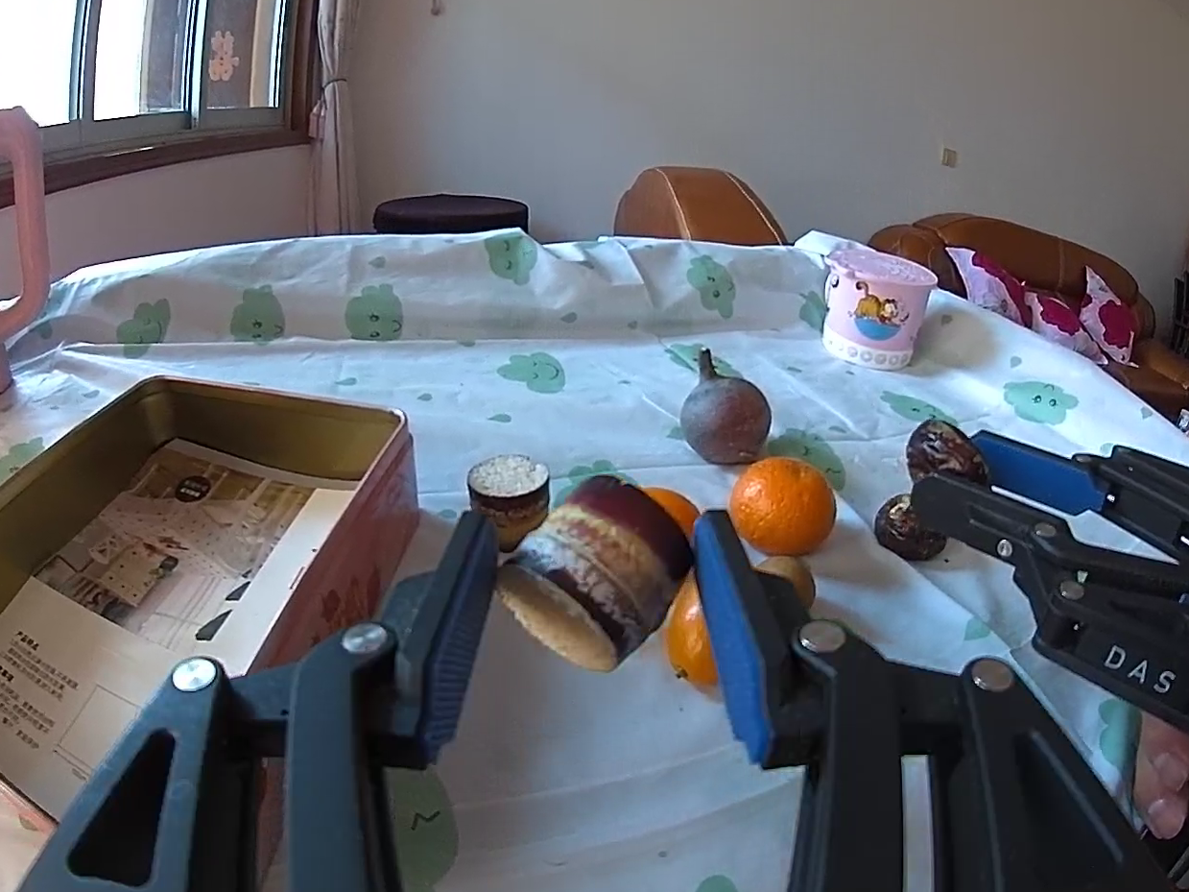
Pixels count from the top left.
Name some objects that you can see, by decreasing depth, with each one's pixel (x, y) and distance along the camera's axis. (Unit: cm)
1. pink floral pillow: [987, 285]; 196.2 cm
2. pink floral pillow: [1054, 319]; 195.3 cm
3. brown leather chair: [713, 204]; 145.3 cm
4. pink plastic cup: [877, 301]; 43.9 cm
5. orange fruit: [781, 506]; 22.6 cm
6. orange fruit: [688, 649]; 16.6 cm

